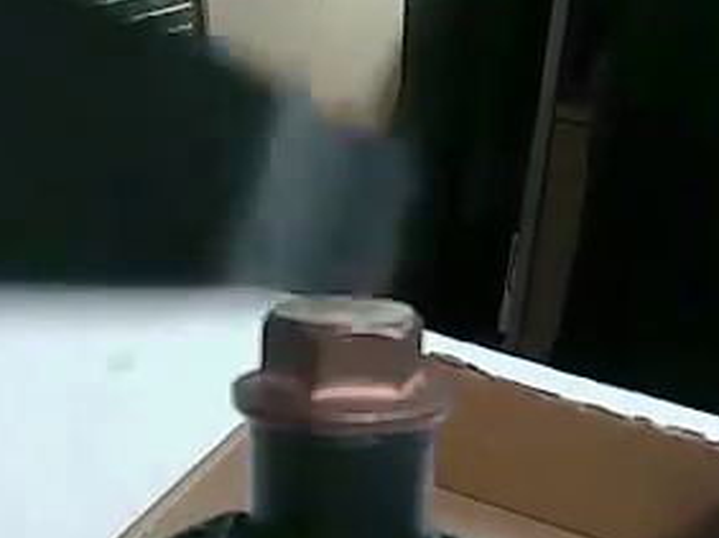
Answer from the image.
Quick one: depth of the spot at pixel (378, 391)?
12.0 centimetres
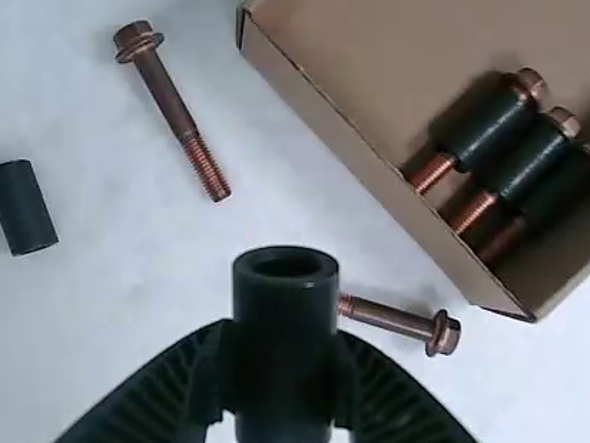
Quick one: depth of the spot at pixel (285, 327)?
12.1 centimetres
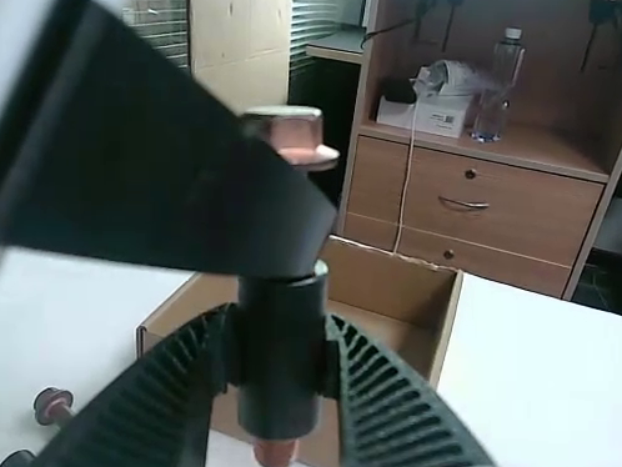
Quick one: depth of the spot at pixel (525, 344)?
40.0 centimetres
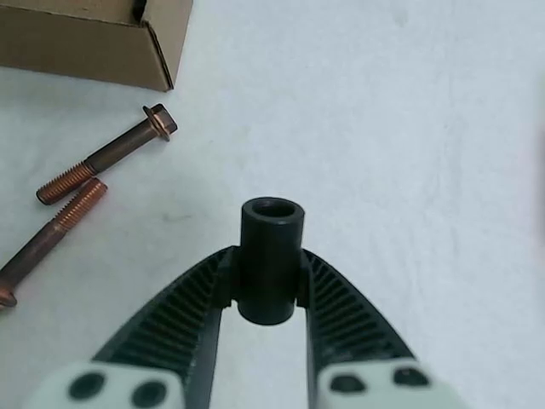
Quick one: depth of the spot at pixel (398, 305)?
19.4 centimetres
